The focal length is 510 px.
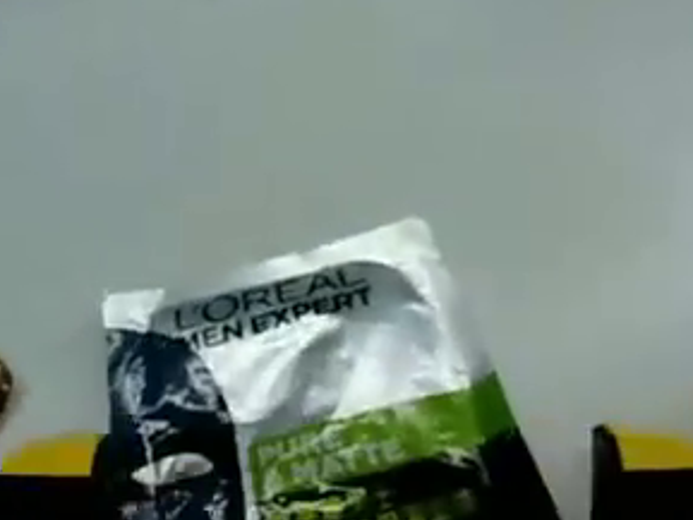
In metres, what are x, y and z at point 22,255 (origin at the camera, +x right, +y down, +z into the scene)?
(-0.144, 0.001, 0.194)

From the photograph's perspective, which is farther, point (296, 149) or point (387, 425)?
point (296, 149)

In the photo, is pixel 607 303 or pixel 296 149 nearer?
pixel 607 303

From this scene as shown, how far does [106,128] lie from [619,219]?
248mm

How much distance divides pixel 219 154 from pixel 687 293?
0.197 m

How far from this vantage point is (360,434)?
131 millimetres

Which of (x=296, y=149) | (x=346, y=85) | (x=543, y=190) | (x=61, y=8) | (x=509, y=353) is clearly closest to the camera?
(x=509, y=353)

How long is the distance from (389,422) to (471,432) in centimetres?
2.2

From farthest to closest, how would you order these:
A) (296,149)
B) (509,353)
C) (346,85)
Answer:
(346,85) → (296,149) → (509,353)

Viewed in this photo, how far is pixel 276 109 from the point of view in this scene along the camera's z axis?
9.17 inches

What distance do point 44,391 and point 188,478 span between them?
0.228 feet

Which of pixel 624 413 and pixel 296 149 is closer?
pixel 624 413

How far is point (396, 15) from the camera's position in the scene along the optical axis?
0.924ft

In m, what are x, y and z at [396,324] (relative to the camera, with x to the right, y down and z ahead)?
(0.015, 0.019, 0.151)

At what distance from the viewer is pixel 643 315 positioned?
0.479 feet

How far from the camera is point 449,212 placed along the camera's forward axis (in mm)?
183

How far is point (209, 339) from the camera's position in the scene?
0.508 feet

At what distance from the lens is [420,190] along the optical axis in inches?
7.52

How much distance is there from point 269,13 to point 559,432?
0.295 m

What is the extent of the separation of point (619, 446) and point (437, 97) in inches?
7.03

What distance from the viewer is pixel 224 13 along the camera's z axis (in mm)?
313

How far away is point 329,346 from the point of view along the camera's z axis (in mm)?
148

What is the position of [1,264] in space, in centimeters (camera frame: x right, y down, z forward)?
(-15.6, 0.5, 19.2)
